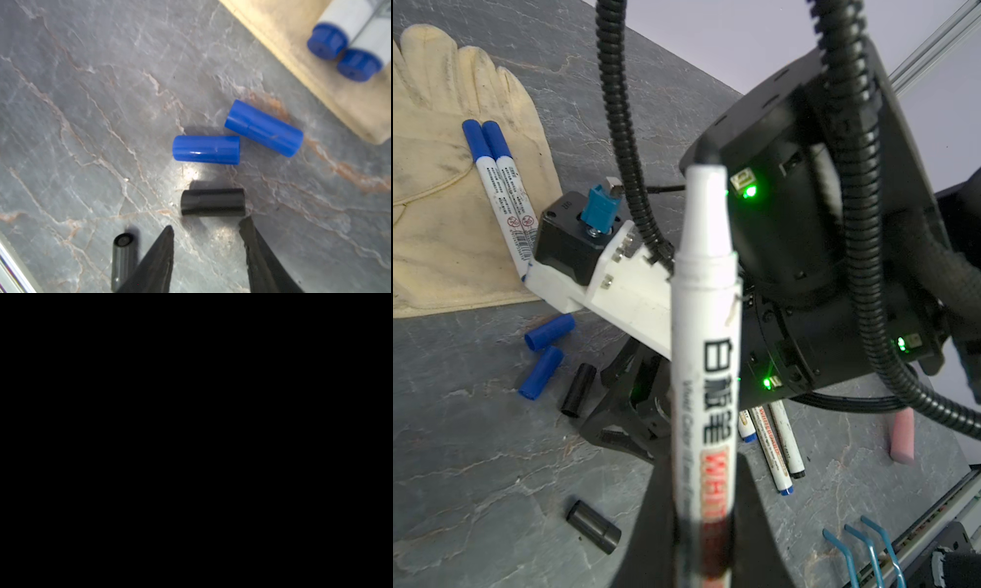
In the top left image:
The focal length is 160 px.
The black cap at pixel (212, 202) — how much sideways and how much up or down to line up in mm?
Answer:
right 3; up 19
